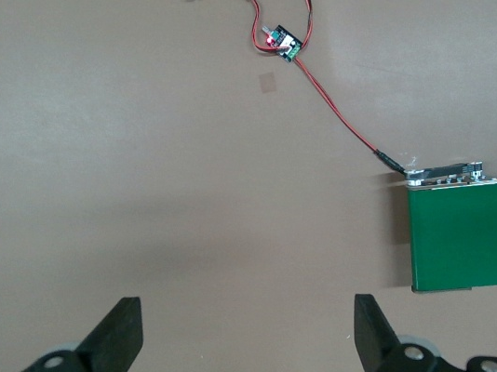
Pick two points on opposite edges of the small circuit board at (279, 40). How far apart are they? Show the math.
Physical span ≈ 6.5 cm
Opposite edges: (264, 27), (297, 54)
Span in pixels = √((297 - 264)² + (54 - 27)²) = 43 px
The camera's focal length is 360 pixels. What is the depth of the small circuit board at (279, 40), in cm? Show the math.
Distance from the camera = focal length × physical span / span in pixels = 360 × 6.5 / 43 = 54.4 cm
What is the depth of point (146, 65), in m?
0.56
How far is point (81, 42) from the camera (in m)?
0.56
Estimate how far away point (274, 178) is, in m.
0.57
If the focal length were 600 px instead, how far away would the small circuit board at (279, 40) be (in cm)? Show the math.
Distance from the camera = focal length × physical span / span in pixels = 600 × 6.5 / 43 = 90.7 cm
